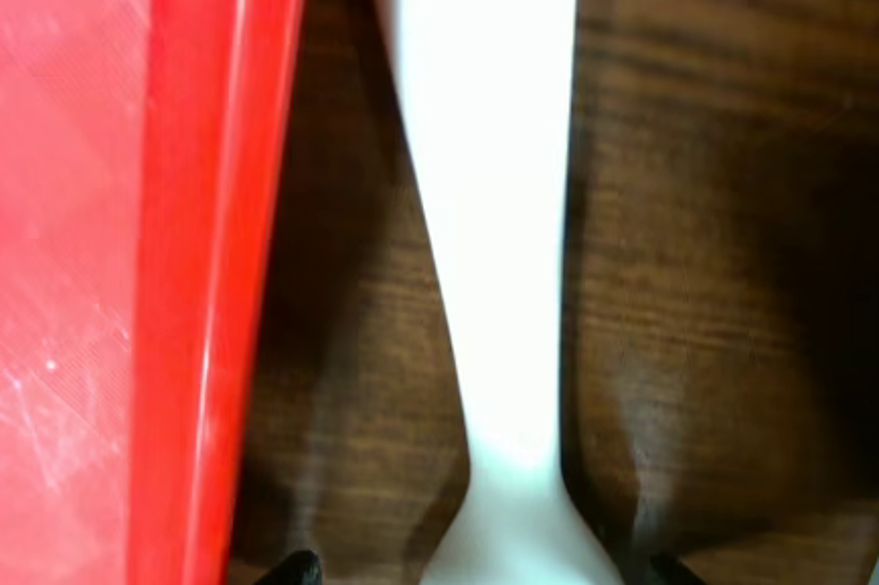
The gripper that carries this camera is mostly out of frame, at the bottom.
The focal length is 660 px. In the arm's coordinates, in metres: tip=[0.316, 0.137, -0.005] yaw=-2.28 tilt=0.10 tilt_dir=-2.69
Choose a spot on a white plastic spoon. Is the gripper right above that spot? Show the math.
White plastic spoon: pixel (495, 345)
Where the gripper would land: (480, 583)
Gap right in the picture ≈ 0.001 m
Gap up in the picture ≈ 0.037 m
Picture right, in the arm's axes = (cos(yaw), sin(yaw)) = (cos(-2.28), sin(-2.28)) = (-0.651, -0.759)
Picture up, in the arm's axes = (-sin(yaw), cos(yaw)) = (0.759, -0.651)
Move = gap right * picture right + gap up * picture up = 0.001 * (-0.651, -0.759) + 0.037 * (0.759, -0.651) = (0.027, -0.025) m
New position = tip + move = (0.316, 0.137) + (0.027, -0.025) = (0.343, 0.112) m
Length of the move = sqrt(0.027^2 + (-0.025)^2) = 0.037 m
Lined up (within 0.02 m)? 0.037 >= 0.02, so no
